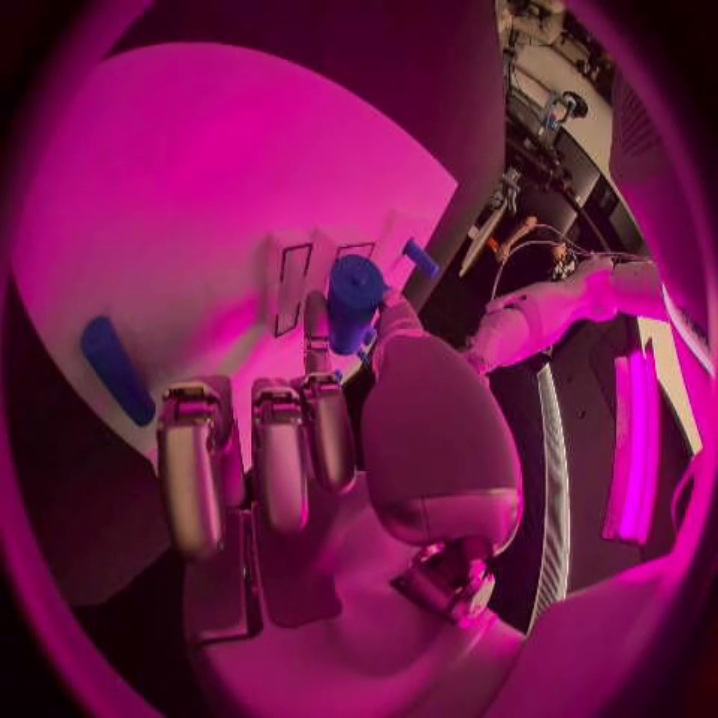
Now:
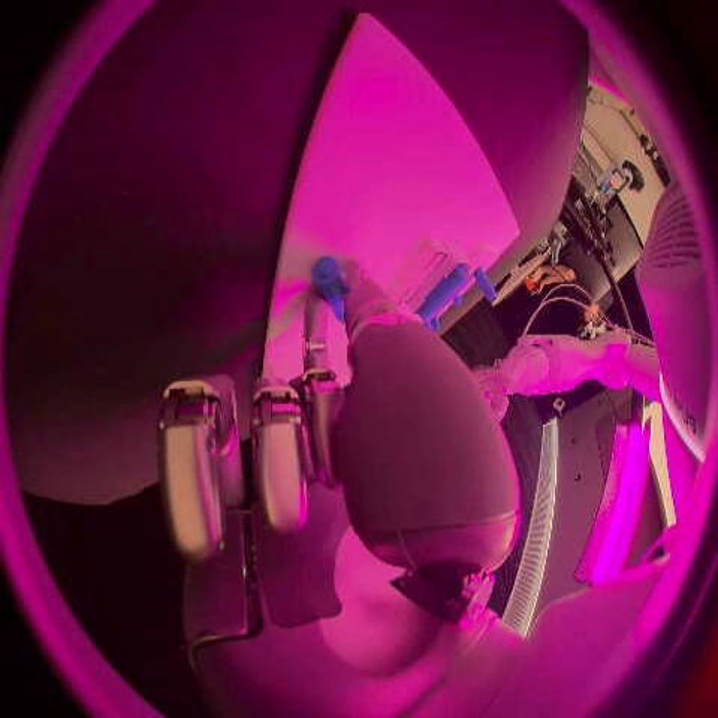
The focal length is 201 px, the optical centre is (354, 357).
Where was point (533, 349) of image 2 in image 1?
[506, 311]
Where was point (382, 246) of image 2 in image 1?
[187, 286]
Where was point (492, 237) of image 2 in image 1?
[413, 195]
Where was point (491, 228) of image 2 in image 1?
[402, 182]
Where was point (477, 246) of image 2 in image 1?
[391, 213]
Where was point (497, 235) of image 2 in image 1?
[421, 192]
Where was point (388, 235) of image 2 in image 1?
[184, 270]
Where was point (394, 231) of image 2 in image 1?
[189, 259]
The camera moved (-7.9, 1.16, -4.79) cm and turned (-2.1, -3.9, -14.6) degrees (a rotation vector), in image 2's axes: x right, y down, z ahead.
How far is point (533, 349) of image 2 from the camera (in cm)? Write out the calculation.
In image 1: (506, 311)
Lens distortion: too large to triangulate
Depth ~ 35.7 cm
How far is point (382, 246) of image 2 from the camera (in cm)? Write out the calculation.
In image 1: (187, 286)
Lens distortion: too large to triangulate
Depth ~ 12.1 cm
